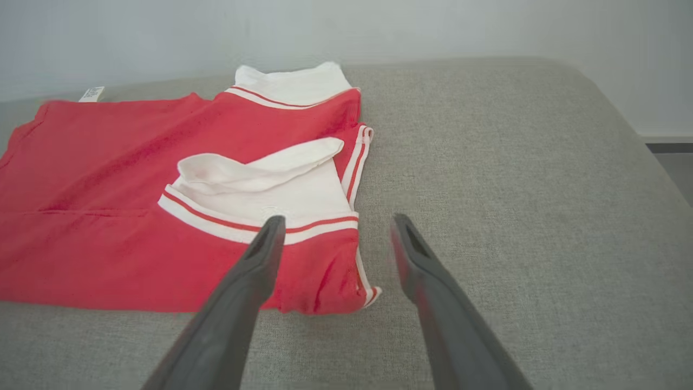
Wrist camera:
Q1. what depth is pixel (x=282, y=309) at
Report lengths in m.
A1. 0.167 meters

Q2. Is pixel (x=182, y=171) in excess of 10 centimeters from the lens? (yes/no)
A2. yes

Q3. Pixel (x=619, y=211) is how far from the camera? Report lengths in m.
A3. 0.203 meters

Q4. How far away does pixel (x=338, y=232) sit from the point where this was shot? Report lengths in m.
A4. 0.184 meters

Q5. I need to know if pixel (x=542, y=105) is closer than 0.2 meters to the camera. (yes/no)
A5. no

